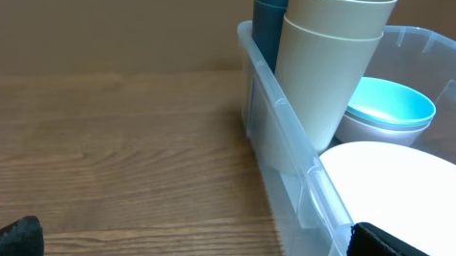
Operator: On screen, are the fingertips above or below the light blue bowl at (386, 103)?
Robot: below
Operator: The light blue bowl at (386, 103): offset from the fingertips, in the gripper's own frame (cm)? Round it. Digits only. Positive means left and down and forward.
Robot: [-26, 9, 32]
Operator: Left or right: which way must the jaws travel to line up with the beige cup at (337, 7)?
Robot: right
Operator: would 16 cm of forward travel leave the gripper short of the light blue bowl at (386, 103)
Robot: yes
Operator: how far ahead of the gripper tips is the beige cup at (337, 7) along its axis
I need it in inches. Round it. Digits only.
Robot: 8
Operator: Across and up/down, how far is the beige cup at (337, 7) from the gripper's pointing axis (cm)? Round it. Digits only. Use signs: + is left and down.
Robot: [-11, -5]
